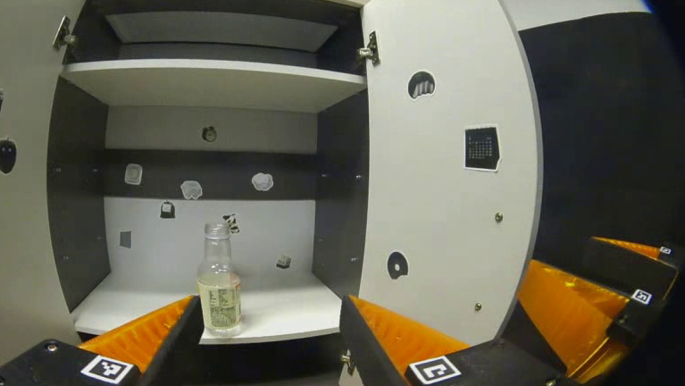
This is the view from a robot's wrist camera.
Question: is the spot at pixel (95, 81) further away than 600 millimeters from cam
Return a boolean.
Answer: False

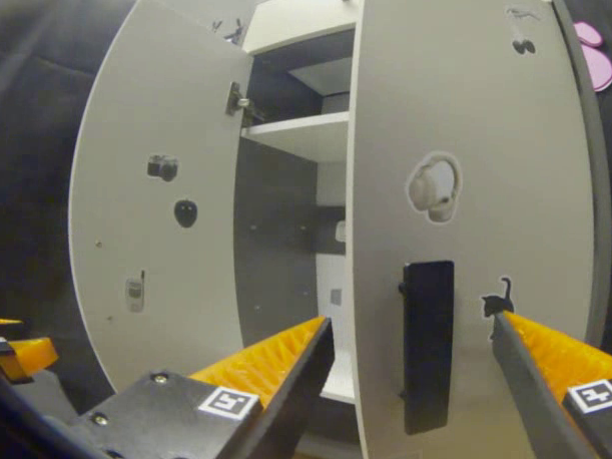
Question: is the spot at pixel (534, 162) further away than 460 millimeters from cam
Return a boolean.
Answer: False

